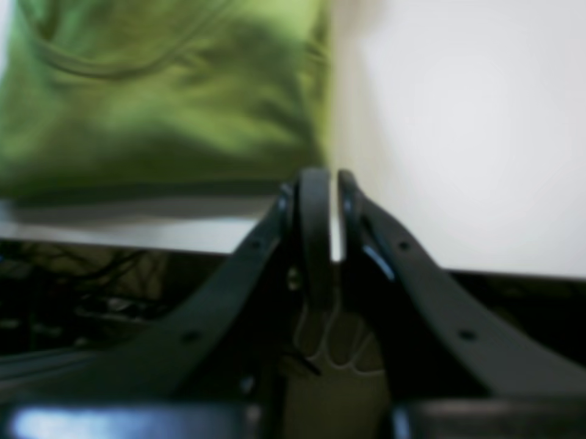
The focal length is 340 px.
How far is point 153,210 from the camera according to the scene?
201 millimetres

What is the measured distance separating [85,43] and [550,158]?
0.883 ft

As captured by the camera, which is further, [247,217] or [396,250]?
[247,217]

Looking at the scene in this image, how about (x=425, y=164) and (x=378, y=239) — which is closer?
(x=378, y=239)

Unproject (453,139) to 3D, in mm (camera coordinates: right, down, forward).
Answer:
(92, -45, 181)

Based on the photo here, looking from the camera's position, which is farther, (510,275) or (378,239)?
(510,275)

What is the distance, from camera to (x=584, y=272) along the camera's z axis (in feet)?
0.51

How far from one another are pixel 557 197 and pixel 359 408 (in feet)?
2.65

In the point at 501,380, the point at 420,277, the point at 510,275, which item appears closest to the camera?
the point at 501,380

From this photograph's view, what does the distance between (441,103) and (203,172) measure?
5.54 inches

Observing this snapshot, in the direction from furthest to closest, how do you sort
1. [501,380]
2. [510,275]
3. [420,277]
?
1. [510,275]
2. [420,277]
3. [501,380]

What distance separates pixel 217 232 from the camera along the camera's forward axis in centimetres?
19.2

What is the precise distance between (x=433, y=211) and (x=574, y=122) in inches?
3.87

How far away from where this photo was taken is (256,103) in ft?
0.55

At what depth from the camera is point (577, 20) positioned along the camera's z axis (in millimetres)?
184

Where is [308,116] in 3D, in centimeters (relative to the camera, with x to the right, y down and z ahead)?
(0.7, -4.6, 15.1)

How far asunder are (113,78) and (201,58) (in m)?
0.05

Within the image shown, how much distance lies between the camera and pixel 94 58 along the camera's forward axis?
198 mm

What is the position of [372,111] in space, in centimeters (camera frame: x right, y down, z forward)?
(4.7, -6.4, 19.3)

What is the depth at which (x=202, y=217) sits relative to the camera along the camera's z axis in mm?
195

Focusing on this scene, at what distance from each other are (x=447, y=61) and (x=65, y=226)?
0.24 meters

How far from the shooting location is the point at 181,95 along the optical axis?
183mm

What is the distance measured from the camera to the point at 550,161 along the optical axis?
17.0cm
